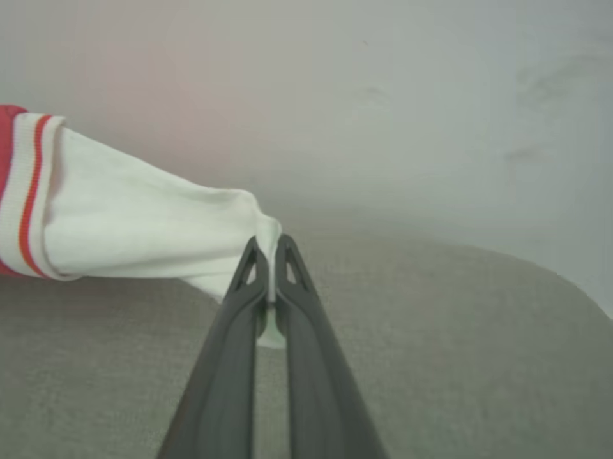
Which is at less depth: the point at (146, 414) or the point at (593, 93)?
point at (146, 414)
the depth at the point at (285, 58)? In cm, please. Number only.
36.0
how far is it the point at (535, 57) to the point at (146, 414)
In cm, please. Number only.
49.4
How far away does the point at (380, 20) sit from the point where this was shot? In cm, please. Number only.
33.5
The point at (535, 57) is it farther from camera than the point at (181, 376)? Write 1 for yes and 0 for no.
1
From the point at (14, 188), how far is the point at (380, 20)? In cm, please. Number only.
36.5
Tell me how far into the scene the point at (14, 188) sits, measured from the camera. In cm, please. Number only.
10.4
